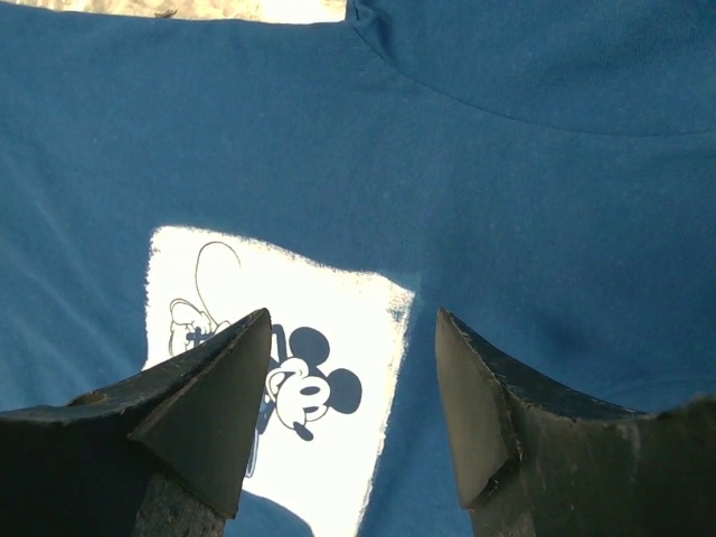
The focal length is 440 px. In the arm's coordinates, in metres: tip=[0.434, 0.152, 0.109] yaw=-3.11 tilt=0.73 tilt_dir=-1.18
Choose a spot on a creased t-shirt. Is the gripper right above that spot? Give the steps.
Creased t-shirt: pixel (500, 162)
Where the gripper would land: (409, 270)
Error right in the picture ≈ 0.044 m
Error up in the picture ≈ 0.054 m
Picture right, in the arm's axes = (cos(yaw), sin(yaw)) = (cos(-3.11), sin(-3.11)) = (-1.000, -0.032)
Picture up, in the arm's axes = (-sin(yaw), cos(yaw)) = (0.032, -1.000)
Move = error right × picture right + error up × picture up = 0.044 × (-1.000, -0.032) + 0.054 × (0.032, -1.000) = (-0.042, -0.055) m
New position = tip + move = (0.434, 0.152) + (-0.042, -0.055) = (0.392, 0.097) m
Distance to move = √((-0.042)² + (-0.055)²) = 0.069 m
Lined up (within 0.02 m)? 0.069 ≥ 0.02, so no
